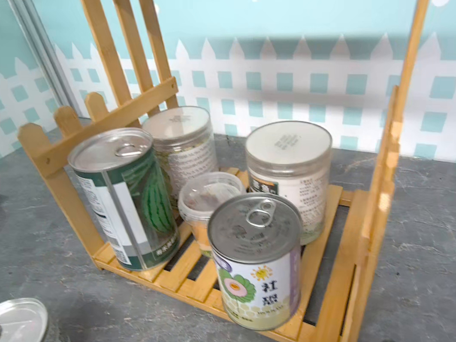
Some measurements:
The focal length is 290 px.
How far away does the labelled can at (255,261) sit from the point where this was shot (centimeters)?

20.1cm

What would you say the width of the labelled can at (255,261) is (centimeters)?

6.5cm

